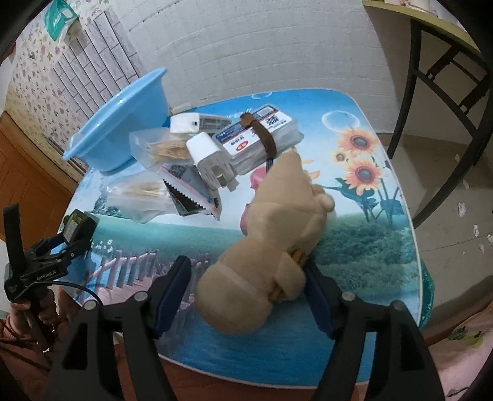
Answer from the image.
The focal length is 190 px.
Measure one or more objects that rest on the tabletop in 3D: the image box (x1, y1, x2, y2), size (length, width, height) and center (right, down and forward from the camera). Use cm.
1. beige plush toy: [195, 151, 334, 334], [10.9, 4.4, 4.5], [1.9, 2.9, 10.7] cm

